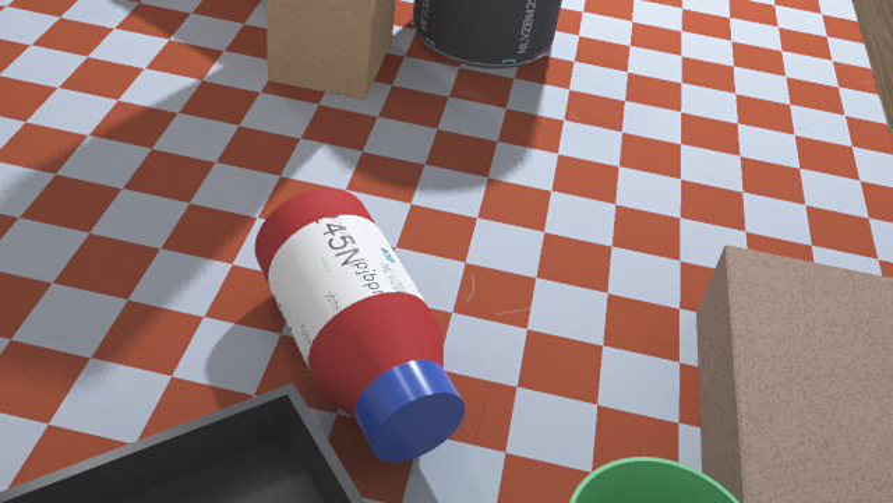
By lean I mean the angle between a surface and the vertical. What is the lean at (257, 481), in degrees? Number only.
90
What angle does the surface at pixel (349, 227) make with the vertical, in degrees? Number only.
77
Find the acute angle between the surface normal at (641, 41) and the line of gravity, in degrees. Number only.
0
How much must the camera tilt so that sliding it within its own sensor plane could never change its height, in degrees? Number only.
48
